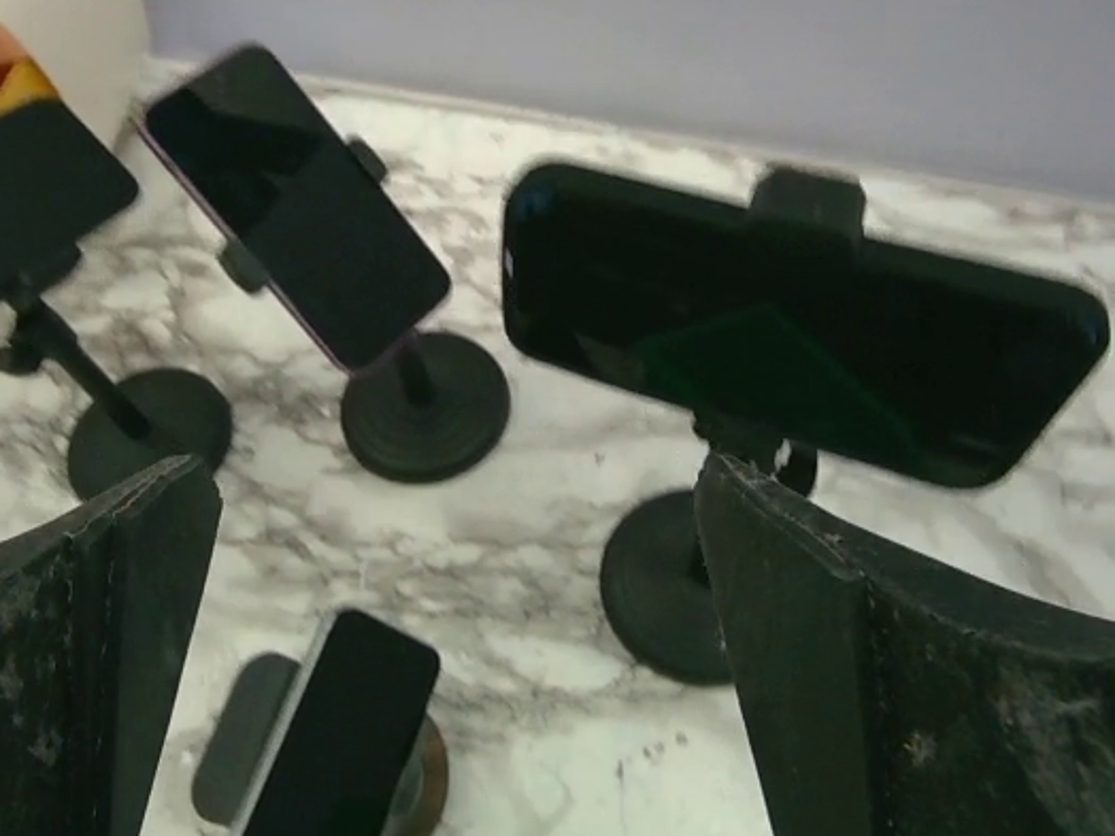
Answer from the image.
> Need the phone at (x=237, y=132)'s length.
14.4 cm.
